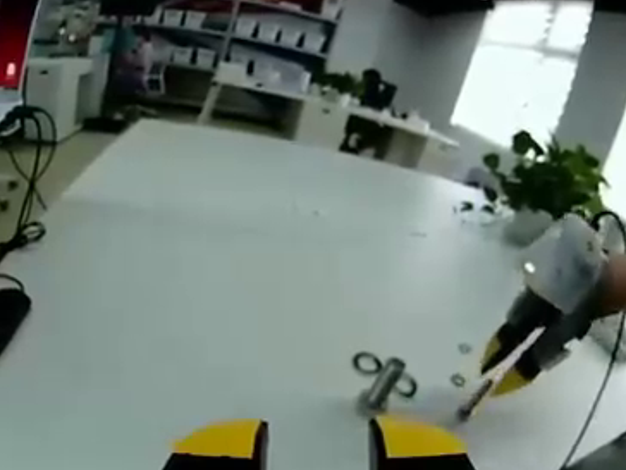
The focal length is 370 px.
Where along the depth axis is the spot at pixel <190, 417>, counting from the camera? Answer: It's roughly 27.4 centimetres from the lens.
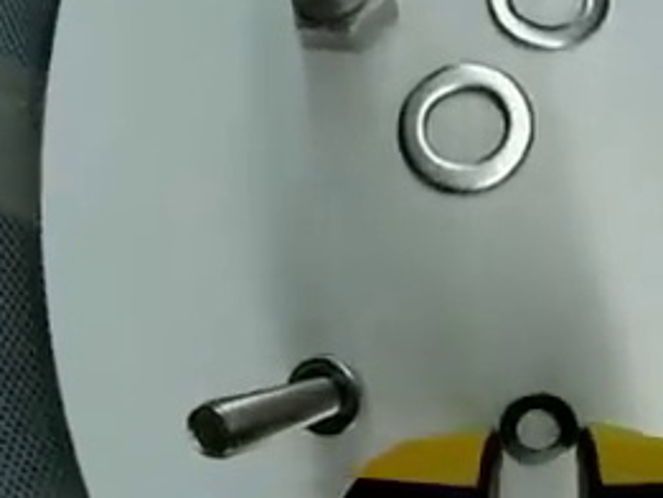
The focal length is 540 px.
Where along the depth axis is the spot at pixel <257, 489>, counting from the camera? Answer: It's roughly 14.6 centimetres from the lens.
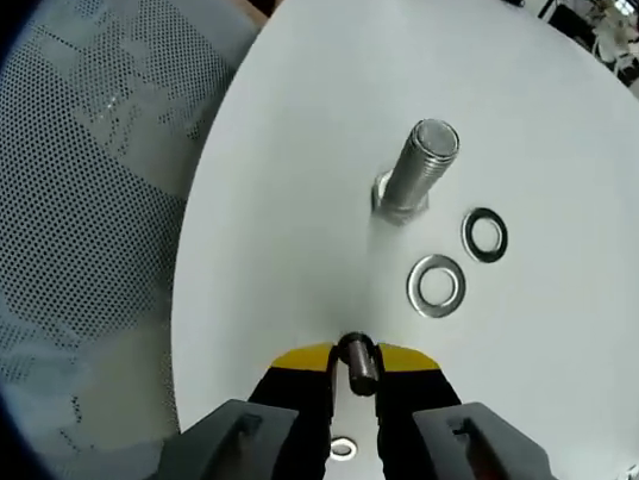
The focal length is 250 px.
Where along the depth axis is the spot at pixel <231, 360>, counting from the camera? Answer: It's roughly 13.2 centimetres from the lens.
